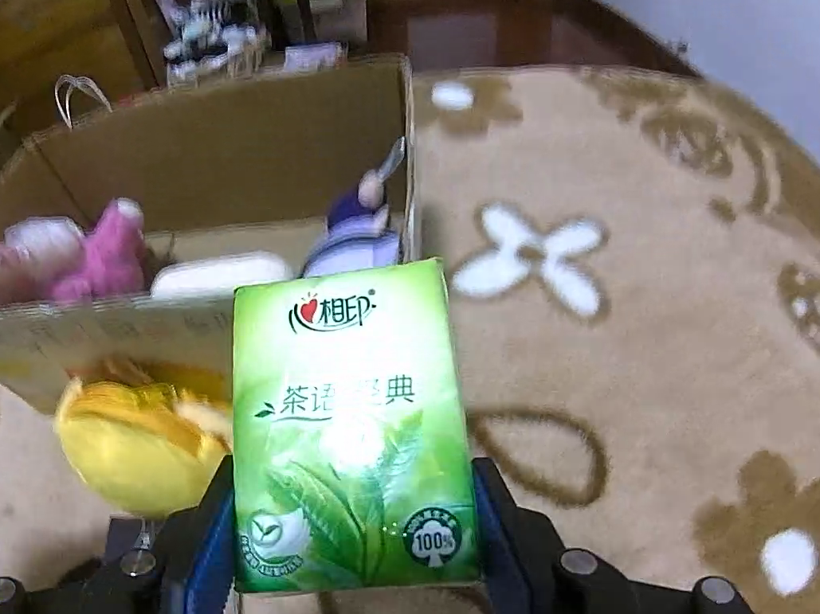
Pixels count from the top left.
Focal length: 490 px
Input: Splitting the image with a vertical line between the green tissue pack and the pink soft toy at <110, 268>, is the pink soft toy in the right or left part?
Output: Left
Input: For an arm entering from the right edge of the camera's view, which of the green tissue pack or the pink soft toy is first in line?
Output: The green tissue pack
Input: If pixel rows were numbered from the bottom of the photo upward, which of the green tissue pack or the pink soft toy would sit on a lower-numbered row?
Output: The green tissue pack
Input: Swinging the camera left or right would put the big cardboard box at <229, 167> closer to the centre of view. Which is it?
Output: Left
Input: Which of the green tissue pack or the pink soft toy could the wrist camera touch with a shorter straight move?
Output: The green tissue pack
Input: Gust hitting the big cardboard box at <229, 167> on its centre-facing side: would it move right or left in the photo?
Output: Left
